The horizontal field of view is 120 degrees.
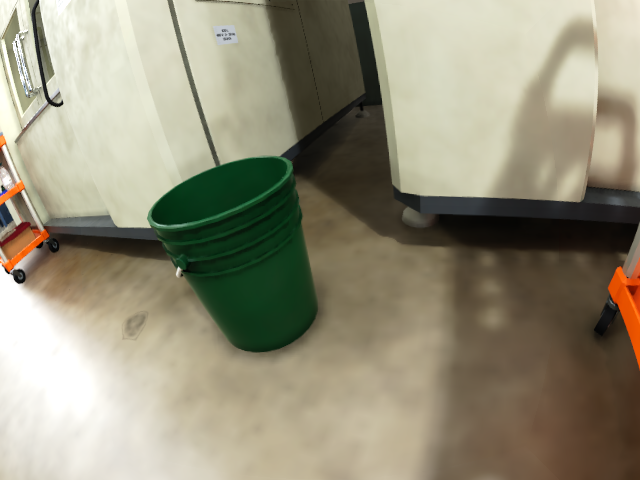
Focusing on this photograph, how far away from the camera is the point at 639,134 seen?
43.8cm

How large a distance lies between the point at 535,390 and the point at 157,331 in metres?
0.95

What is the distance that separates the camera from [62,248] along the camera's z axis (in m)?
1.55

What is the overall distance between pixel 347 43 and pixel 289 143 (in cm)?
132.7

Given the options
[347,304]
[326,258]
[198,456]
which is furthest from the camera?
[326,258]

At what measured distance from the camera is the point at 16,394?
22.68 inches

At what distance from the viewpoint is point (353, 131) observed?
82.91 inches

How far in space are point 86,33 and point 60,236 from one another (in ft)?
6.40

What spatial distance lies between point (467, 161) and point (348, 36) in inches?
77.89

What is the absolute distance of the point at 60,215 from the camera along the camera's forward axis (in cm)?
141.7

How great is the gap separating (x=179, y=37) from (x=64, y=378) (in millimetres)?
1081

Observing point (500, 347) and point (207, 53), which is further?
point (207, 53)

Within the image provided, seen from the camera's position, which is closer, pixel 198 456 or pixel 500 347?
pixel 198 456

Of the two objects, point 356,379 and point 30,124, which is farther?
point 30,124

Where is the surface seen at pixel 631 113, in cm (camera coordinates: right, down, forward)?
(77.9, -31.6, 42.5)

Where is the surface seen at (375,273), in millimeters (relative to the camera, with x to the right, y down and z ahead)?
(150, 91, 813)

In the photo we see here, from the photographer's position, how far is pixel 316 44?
147.9 cm

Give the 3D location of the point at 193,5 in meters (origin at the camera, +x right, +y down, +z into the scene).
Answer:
(-0.380, -0.704, 0.669)

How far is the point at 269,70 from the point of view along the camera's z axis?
1.09m

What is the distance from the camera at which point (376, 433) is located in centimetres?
45.5

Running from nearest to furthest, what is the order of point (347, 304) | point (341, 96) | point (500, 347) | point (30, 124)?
point (500, 347) → point (347, 304) → point (30, 124) → point (341, 96)

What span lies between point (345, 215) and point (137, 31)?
0.90 metres

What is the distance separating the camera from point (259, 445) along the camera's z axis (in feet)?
1.54
